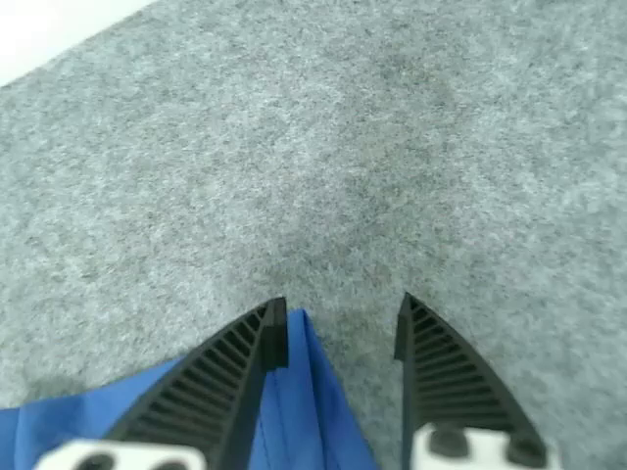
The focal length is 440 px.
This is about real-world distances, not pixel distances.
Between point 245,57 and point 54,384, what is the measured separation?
0.148 metres

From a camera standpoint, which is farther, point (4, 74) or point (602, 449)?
point (4, 74)

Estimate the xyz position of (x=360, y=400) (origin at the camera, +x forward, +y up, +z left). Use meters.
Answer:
(0.142, -0.053, -0.016)

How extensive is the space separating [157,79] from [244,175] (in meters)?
0.063

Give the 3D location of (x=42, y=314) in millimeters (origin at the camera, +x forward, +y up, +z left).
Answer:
(168, -30, 102)

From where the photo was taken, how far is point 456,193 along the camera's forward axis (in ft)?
0.516

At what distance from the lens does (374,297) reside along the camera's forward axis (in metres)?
0.151

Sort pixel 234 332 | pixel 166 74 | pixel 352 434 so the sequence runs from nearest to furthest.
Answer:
pixel 234 332 < pixel 352 434 < pixel 166 74

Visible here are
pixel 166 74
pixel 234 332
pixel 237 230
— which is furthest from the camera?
pixel 166 74

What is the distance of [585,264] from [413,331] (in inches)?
2.83

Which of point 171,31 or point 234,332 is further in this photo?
point 171,31

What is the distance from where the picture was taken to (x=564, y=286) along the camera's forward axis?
0.143m

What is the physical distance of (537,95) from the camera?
164mm

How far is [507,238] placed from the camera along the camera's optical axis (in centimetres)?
15.0

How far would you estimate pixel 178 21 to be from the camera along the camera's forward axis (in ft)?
0.655

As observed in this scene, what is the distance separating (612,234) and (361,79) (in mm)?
105

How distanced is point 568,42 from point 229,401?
0.574 feet

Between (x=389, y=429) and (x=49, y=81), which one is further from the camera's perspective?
(x=49, y=81)

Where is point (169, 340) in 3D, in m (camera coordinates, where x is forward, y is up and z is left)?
(0.158, -0.037, 0.051)

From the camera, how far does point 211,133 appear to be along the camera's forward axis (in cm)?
18.0

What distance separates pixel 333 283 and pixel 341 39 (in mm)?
102

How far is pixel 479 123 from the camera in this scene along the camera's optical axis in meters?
0.164

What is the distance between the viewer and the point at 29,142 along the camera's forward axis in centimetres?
19.3
